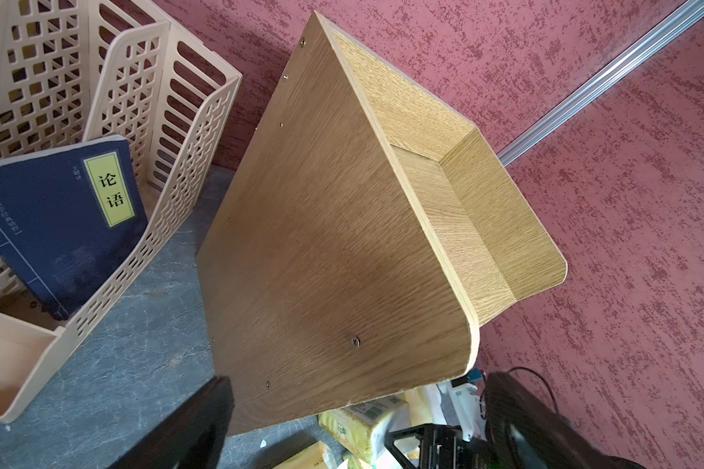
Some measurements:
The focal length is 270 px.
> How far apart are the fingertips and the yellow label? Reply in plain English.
About 15.0 inches straight-line.
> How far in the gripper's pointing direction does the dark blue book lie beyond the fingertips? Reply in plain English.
Approximately 7.4 inches.
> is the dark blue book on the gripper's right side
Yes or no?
No
